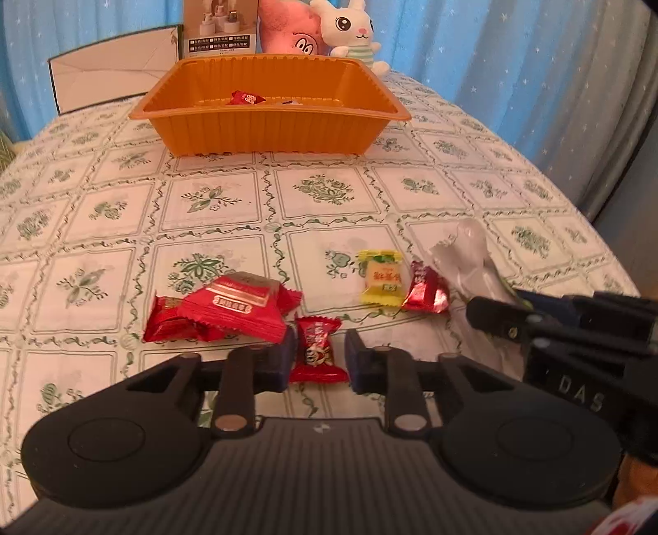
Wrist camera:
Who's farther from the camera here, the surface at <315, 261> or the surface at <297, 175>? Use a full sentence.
Ranking the surface at <315, 261> and the surface at <297, 175> by depth, the farther comes out as the surface at <297, 175>.

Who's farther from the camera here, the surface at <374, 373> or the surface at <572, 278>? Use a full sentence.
Ranking the surface at <374, 373> and the surface at <572, 278> by depth, the farther comes out as the surface at <572, 278>.

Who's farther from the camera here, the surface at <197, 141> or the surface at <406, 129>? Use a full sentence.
Ranking the surface at <197, 141> and the surface at <406, 129> by depth, the farther comes out as the surface at <406, 129>.

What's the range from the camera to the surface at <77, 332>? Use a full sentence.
The surface at <77, 332> has a depth from the camera of 6.0 inches.

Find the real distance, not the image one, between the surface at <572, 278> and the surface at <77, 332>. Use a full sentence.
In the real scene, the surface at <572, 278> and the surface at <77, 332> are separated by 16.7 inches, point to point.

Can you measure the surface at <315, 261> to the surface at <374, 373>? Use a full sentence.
The actual distance between the surface at <315, 261> and the surface at <374, 373> is close to 5.1 inches.

